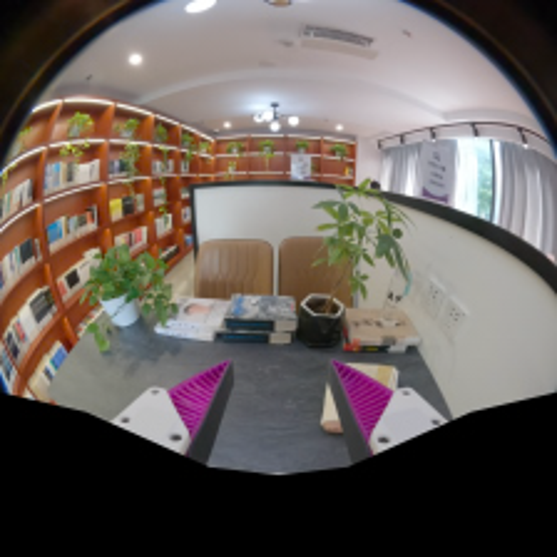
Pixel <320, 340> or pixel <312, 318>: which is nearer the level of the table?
pixel <320, 340>
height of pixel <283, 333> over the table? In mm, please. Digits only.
34
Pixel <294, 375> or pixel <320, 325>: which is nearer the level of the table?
pixel <294, 375>
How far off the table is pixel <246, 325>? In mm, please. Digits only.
61
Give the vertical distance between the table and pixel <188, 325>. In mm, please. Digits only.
40
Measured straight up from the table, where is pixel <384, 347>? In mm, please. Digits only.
18
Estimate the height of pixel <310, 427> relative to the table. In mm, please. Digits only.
0
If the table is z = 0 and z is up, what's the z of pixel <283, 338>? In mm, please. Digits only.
19
